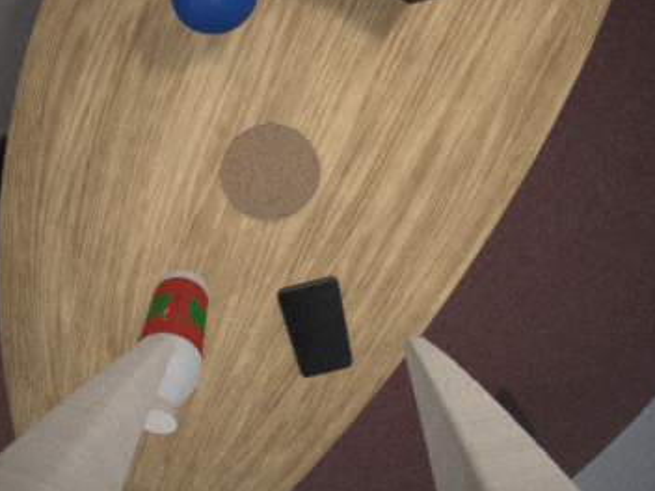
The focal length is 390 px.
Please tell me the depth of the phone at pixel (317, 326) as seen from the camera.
Depth: 43.6 cm.

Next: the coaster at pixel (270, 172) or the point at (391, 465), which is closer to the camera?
I'd say the coaster at pixel (270, 172).

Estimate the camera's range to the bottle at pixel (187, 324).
About 31.2 cm.

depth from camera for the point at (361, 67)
About 32.1 cm.

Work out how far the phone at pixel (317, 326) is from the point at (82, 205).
Around 28.8 cm, point to point.

